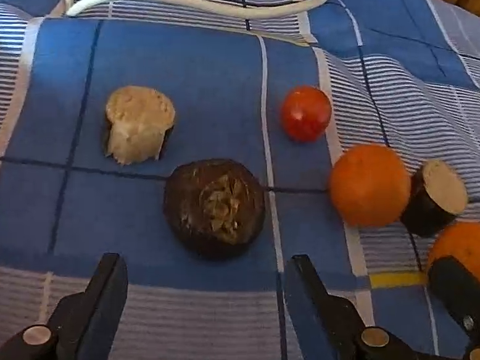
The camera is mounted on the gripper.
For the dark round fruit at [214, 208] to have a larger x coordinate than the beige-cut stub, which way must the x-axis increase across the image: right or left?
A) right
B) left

A) right

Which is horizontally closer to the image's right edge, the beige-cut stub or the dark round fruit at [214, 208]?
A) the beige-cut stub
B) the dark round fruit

B) the dark round fruit

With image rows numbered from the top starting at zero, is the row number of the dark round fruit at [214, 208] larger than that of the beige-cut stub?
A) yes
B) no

A) yes

